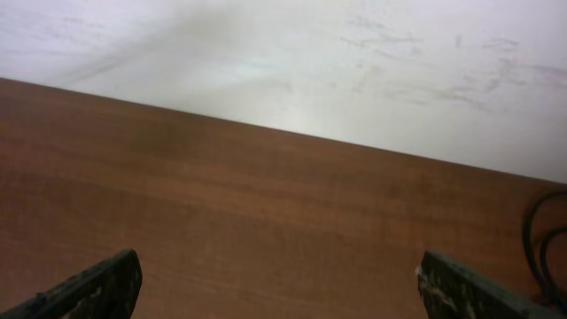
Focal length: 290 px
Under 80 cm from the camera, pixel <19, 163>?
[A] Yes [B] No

[A]

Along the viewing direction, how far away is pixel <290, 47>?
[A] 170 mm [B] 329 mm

[B]

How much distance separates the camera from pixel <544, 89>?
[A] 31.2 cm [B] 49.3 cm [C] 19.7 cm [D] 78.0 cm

[A]

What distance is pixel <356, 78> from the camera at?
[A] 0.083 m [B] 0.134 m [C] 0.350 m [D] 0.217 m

[C]

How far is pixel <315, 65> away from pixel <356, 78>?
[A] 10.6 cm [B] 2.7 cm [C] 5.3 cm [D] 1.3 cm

[C]

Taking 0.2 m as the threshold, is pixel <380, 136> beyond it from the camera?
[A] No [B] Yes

[B]

